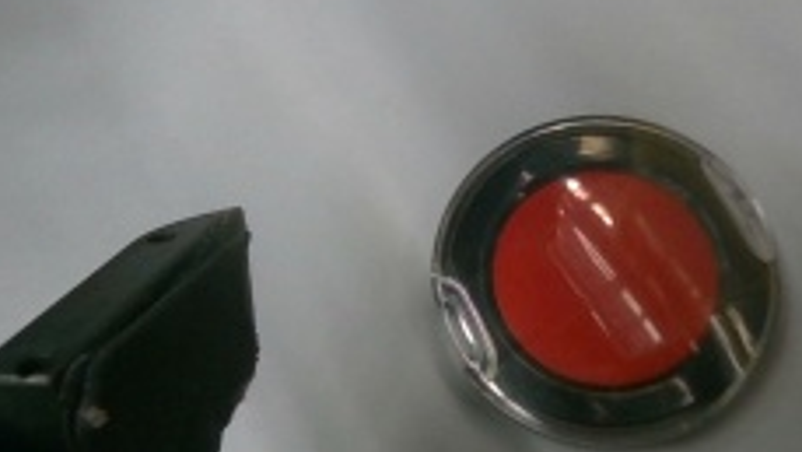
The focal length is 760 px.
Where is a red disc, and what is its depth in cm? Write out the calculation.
Pixel: (604, 275)
Opposite edges: (492, 278), (719, 278)
Size in pixels = 719 - 492 = 227 px
Physical size ≈ 4.0 cm
Depth = focal length * physical size / size in pixels = 760 * 4.0 / 227 = 13.4 cm
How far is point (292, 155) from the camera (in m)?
0.16
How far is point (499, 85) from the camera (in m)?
0.16
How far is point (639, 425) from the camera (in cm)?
12.5
